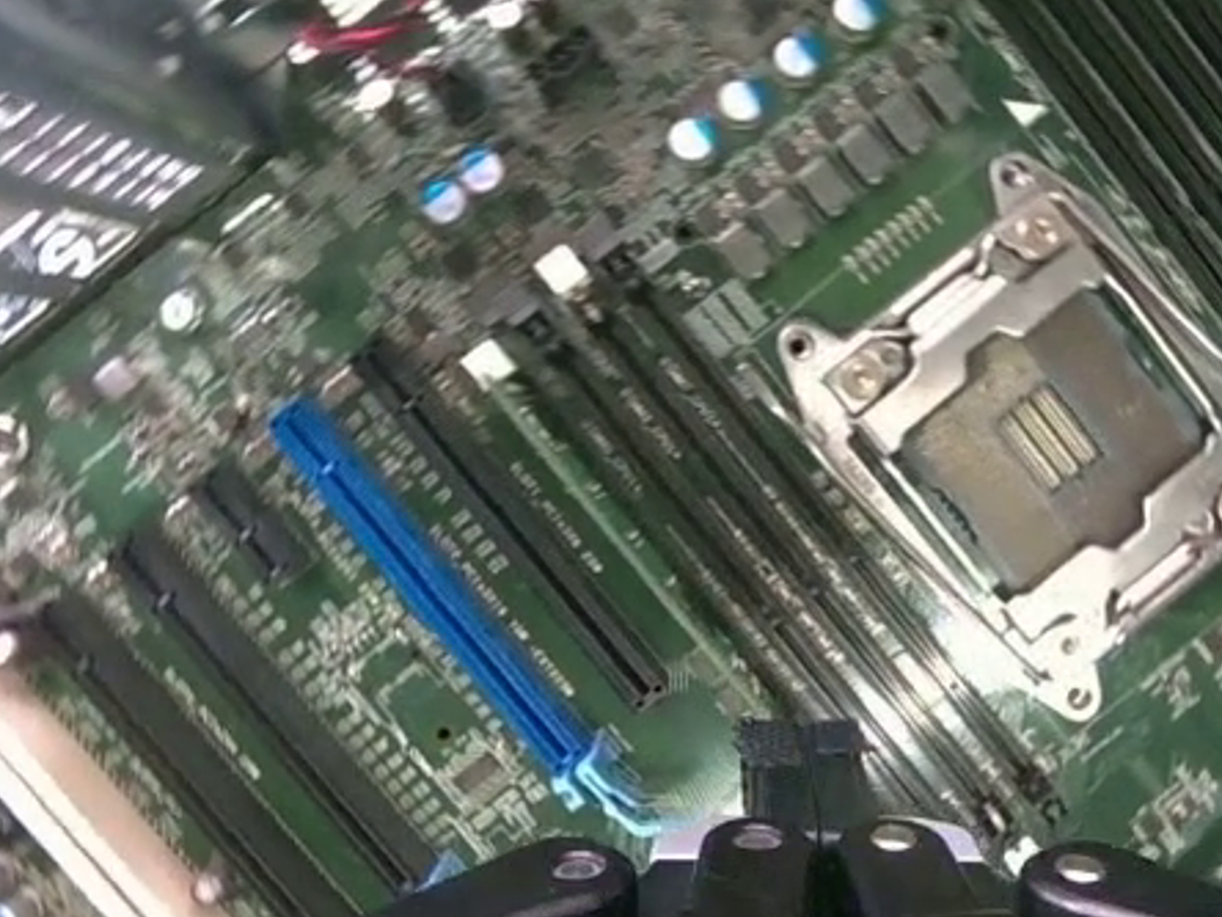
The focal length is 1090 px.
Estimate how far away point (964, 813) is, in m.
0.225
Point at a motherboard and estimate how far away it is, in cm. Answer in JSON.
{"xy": [865, 298], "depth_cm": 22.2}
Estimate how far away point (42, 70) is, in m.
0.146
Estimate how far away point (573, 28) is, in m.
0.214
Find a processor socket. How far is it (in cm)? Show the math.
Position in the image: (1049, 433)
Endpoints: (919, 283), (1190, 584)
Apparent size = √((1190 - 919)² + (584 - 283)²) = 405 px
Physical size ≈ 8.3 cm
Distance = focal length · physical size / apparent size = 1090 · 8.3 / 405 = 22.3 cm
